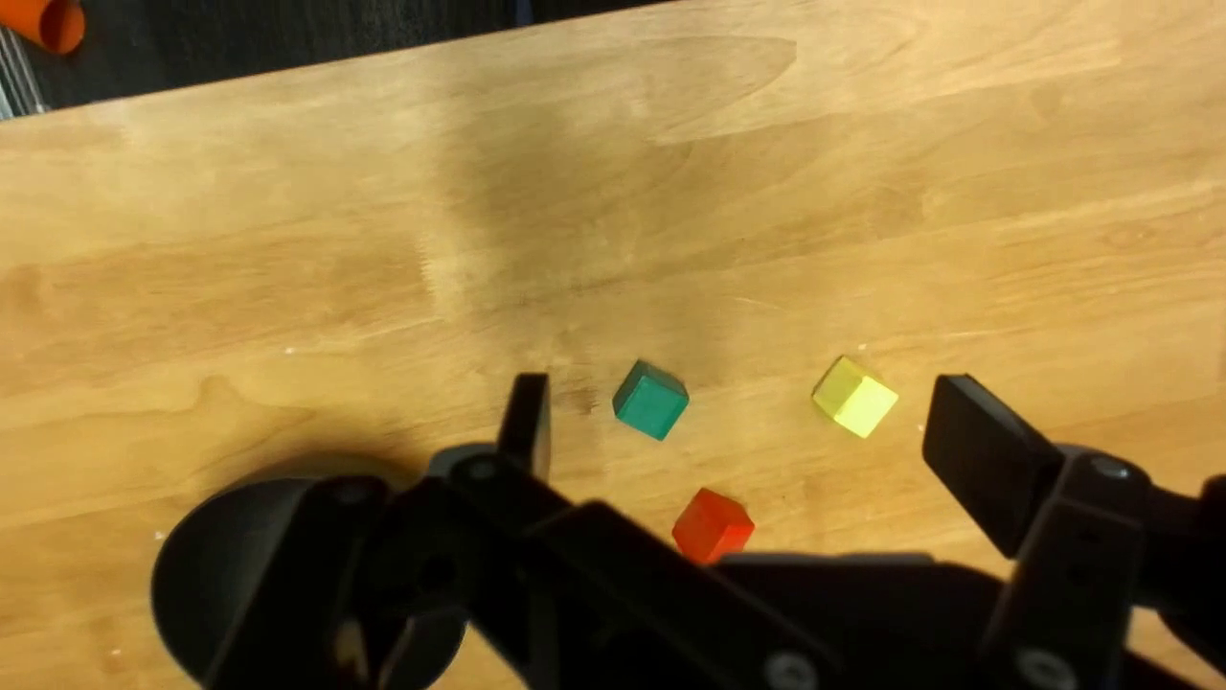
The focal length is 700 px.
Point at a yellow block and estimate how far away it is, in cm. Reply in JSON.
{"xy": [853, 399], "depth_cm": 42.8}
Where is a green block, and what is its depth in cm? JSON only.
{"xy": [653, 399], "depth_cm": 41.8}
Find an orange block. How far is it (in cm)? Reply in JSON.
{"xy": [713, 528], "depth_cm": 44.9}
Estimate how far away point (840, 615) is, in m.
0.09
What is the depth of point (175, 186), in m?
0.38
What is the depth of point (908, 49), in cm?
39.3
